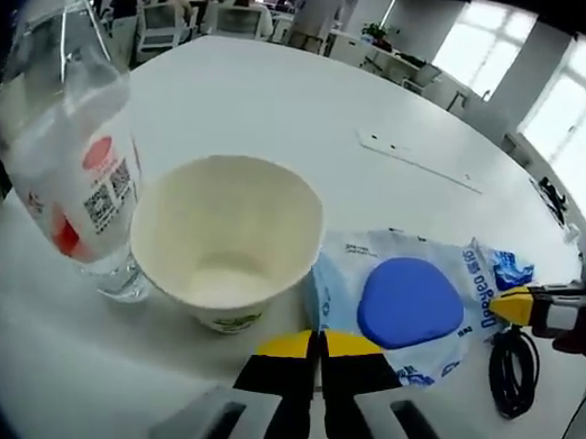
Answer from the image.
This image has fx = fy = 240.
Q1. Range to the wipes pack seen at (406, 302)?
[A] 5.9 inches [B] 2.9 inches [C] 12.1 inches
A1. [A] 5.9 inches

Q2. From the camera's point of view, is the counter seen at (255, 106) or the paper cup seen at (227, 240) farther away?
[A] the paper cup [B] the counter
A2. [B] the counter

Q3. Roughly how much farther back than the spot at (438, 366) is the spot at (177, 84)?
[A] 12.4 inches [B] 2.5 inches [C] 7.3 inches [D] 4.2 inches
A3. [C] 7.3 inches

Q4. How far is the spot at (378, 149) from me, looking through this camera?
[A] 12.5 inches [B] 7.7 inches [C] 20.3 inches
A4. [A] 12.5 inches

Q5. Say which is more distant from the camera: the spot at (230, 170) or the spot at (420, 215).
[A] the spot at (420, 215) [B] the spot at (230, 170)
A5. [A] the spot at (420, 215)

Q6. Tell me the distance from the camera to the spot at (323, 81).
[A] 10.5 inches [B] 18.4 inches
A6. [B] 18.4 inches

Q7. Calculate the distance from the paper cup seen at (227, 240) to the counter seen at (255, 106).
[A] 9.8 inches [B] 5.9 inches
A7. [A] 9.8 inches

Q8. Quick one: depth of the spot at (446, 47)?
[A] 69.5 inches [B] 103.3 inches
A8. [B] 103.3 inches

